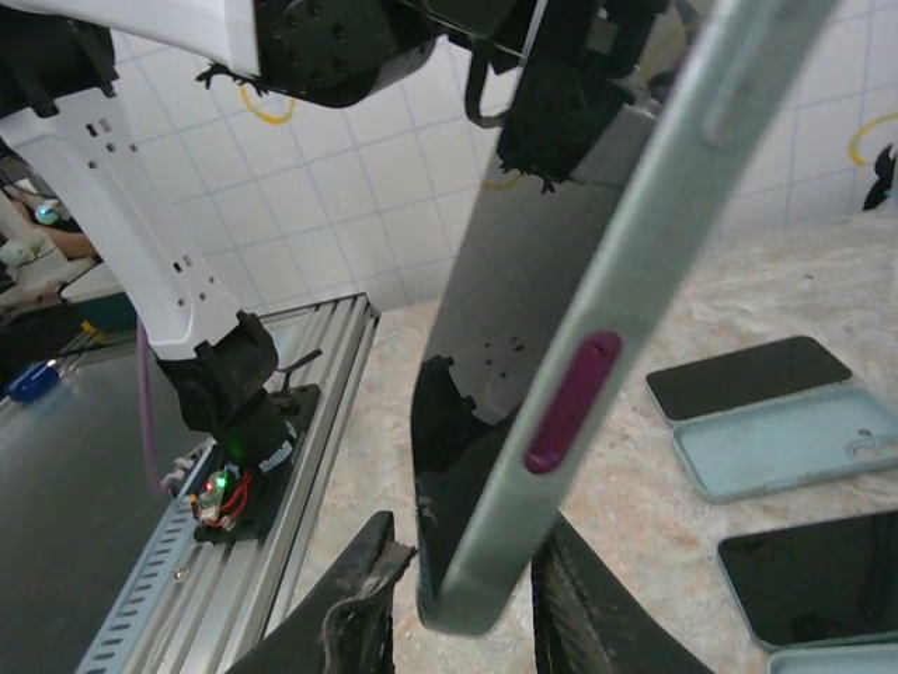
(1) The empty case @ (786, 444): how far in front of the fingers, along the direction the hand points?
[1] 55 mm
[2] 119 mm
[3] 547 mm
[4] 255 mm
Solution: [4]
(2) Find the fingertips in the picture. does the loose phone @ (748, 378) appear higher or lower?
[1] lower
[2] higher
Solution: [2]
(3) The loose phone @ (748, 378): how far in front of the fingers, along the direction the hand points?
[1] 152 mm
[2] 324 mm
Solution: [2]
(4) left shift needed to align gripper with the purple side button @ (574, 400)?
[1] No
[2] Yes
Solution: [1]
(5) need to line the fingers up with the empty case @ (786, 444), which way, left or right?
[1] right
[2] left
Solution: [1]
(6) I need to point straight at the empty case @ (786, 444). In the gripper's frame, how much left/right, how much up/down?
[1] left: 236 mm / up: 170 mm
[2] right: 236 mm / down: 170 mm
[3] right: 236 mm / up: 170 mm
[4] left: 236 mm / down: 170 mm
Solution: [2]
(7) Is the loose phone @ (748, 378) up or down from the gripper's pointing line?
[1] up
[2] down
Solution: [2]
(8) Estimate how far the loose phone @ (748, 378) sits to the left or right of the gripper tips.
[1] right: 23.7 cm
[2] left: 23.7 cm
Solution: [1]
